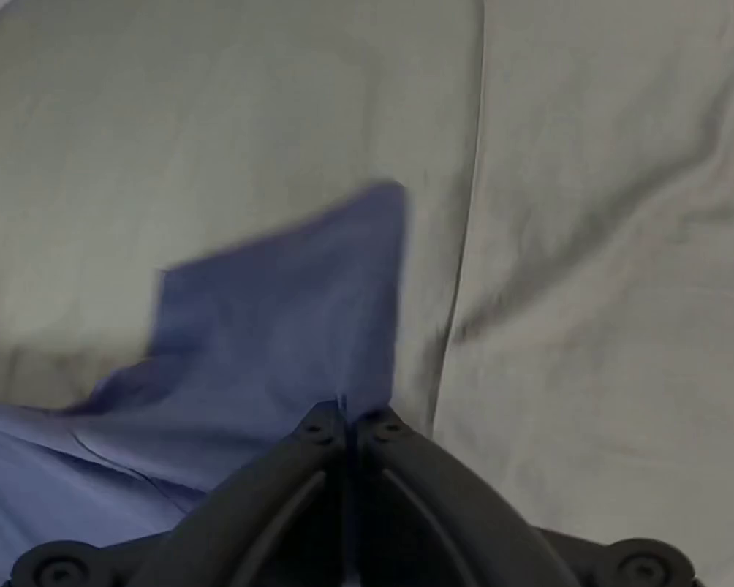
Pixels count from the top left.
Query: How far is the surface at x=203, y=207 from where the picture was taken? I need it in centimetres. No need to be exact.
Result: 26 centimetres
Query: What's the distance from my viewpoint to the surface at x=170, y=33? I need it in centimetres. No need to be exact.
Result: 33 centimetres
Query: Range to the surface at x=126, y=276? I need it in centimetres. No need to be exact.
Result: 26 centimetres
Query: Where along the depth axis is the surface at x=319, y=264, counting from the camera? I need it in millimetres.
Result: 228 millimetres
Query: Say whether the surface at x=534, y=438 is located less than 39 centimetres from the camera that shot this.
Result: yes
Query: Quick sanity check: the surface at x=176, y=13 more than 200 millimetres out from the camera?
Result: yes
